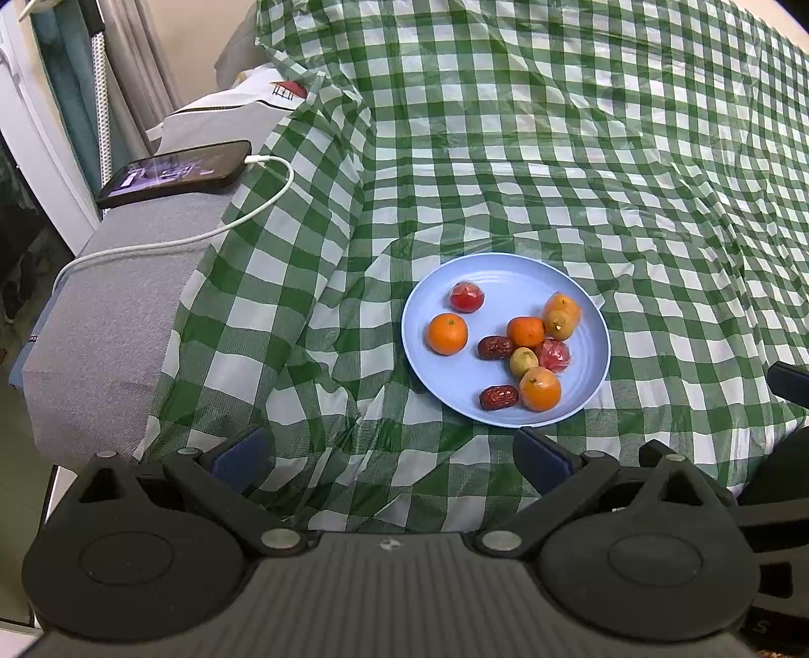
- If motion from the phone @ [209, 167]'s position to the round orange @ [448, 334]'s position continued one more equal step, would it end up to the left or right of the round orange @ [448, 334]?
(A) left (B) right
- (B)
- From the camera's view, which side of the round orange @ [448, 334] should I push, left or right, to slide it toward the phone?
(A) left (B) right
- (B)
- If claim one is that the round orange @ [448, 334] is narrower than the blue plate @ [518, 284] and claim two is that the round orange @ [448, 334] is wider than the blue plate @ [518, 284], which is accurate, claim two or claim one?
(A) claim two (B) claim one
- (B)
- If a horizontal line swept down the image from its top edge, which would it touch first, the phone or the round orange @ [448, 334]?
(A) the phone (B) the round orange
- (A)
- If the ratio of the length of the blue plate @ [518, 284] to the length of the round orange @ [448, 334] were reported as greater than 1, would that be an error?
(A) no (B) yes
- (A)
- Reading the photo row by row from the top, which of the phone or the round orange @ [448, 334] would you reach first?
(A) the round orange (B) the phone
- (B)
